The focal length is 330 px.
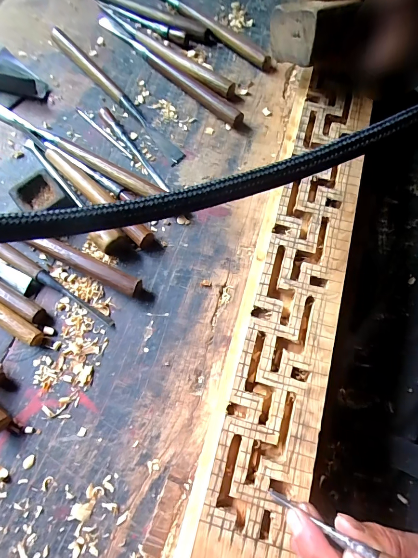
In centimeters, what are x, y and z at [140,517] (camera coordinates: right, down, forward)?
(-5.3, 18.7, 25.6)

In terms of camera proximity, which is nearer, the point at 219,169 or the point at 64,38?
the point at 219,169

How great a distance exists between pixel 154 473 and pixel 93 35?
20.28 inches

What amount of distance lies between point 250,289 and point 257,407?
3.79 inches

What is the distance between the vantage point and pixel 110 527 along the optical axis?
254 mm

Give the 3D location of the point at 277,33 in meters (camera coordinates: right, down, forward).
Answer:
(0.068, -0.244, 0.325)

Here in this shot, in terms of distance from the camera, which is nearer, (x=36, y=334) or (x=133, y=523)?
(x=133, y=523)

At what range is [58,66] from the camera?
16.27 inches

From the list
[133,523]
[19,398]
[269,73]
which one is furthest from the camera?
[269,73]

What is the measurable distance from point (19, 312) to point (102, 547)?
0.205 m

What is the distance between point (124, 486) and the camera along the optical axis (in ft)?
0.863

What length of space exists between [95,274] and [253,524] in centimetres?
23.7

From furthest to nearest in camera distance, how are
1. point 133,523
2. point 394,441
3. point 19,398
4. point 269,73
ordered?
point 269,73, point 394,441, point 19,398, point 133,523

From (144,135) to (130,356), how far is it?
24.9 centimetres

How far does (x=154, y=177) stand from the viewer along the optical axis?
0.357 m

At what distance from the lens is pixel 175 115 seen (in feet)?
1.259

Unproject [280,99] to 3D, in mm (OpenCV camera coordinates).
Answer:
(85, -213, 387)

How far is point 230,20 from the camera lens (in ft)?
1.418

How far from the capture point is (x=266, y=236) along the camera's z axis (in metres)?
0.304

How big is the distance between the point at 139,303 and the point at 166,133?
203mm

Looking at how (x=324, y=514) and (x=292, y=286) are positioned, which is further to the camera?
(x=324, y=514)

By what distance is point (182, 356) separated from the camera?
0.969ft

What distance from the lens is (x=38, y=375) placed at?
11.63 inches
